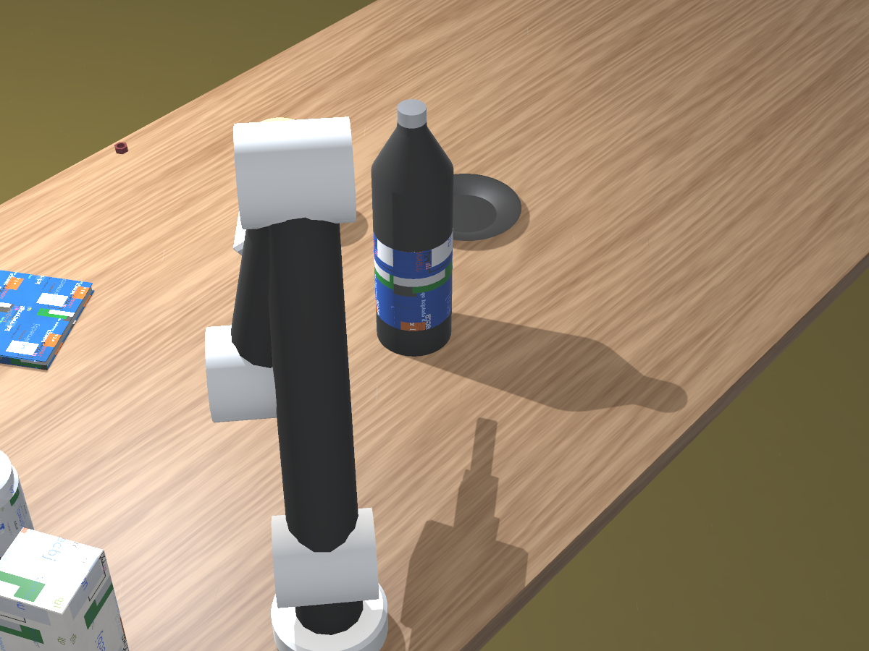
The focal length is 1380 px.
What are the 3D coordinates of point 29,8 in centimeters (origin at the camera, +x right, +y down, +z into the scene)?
(-110.3, -86.4, 376.4)

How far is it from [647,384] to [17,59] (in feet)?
8.25

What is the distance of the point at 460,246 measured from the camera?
174.5 centimetres

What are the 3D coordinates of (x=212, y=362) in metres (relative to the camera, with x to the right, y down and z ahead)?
(-0.186, 0.031, 1.157)

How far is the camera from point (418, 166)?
4.698 ft

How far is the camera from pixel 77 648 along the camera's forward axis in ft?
3.72

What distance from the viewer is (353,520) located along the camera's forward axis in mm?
1210

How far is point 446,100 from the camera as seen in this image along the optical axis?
199.3cm

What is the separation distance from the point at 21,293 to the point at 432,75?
70.8 cm

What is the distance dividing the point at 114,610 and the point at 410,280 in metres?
0.51

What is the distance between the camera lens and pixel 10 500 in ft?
4.33

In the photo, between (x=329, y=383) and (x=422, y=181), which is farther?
(x=422, y=181)

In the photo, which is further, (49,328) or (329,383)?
(49,328)

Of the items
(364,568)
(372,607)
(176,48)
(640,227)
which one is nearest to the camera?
(364,568)

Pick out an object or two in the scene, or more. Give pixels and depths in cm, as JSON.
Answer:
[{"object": "bottle", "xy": [413, 236], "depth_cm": 147.6}]

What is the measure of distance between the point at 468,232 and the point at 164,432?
48.4cm

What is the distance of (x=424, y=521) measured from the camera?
1413 millimetres

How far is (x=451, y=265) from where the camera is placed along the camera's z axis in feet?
5.08
